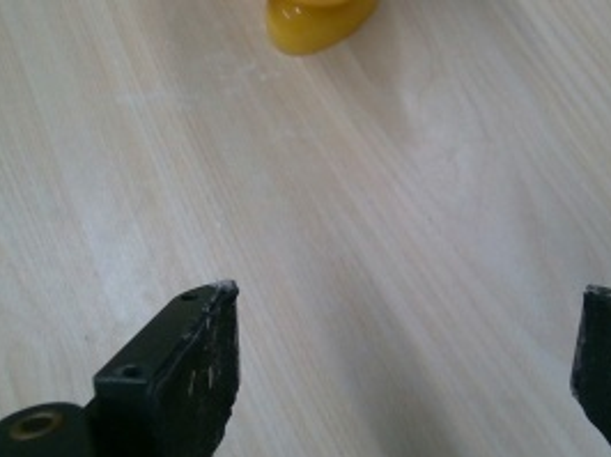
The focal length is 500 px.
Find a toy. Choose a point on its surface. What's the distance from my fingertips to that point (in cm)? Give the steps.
Where the fingertips would meet: pixel (397, 304), depth ≈ 11.2 cm
Toy: pixel (318, 26), depth ≈ 19.3 cm
Ahead = object depth - fingertip depth = 19.3 - 11.2 = 8.1 cm
Right of the fingertips ≈ -2.4 cm
Down from the fingertips ≈ -10.3 cm
Straight-line distance = √(ahead² + right² + down²) = √(8.1² + (-2.4)² + (-10.3)²) = 13.3 cm
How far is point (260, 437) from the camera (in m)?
0.165
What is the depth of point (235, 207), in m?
0.186
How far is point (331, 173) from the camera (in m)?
0.188
